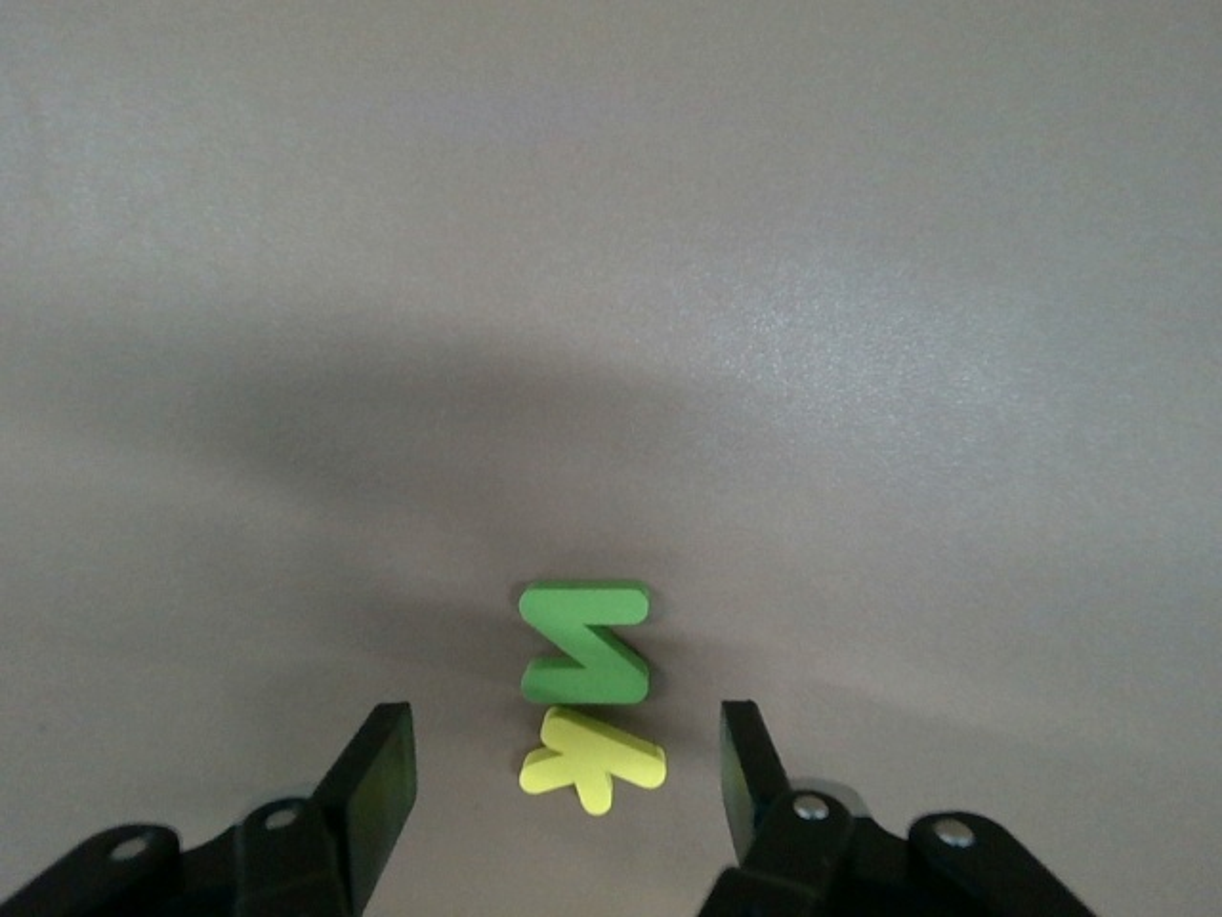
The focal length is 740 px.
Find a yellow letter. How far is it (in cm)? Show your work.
Position in the image: (594, 757)
Opposite edges: (537, 748), (655, 787)
Apparent size = √((655 − 537)² + (787 − 748)²) = 124 px
True size ≈ 3.2 cm
Distance from the camera = focal length × true size ÷ apparent size = 740 × 3.2 ÷ 124 = 19.1 cm
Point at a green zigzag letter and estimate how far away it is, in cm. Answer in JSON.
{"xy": [587, 640], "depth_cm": 18.3}
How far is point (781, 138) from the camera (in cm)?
17.6
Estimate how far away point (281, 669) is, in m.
0.19
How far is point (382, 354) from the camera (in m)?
0.18
